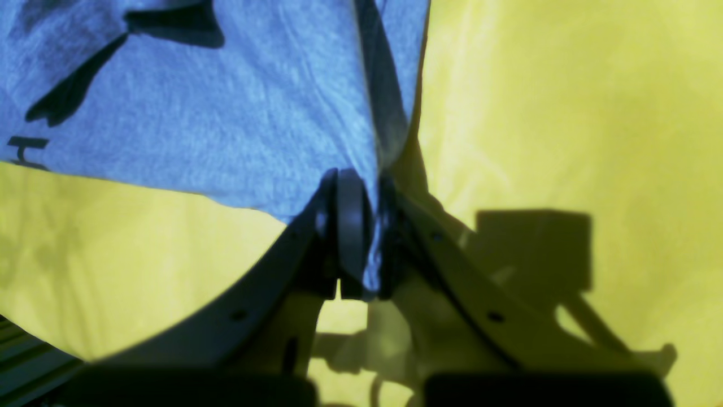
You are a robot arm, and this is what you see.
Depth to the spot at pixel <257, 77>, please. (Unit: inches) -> 5.4
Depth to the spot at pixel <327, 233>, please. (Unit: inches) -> 3.6
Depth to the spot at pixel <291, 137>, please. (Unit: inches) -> 5.3
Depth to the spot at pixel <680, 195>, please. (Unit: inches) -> 4.9
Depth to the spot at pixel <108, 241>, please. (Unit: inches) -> 6.9
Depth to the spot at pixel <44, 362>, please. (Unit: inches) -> 7.0
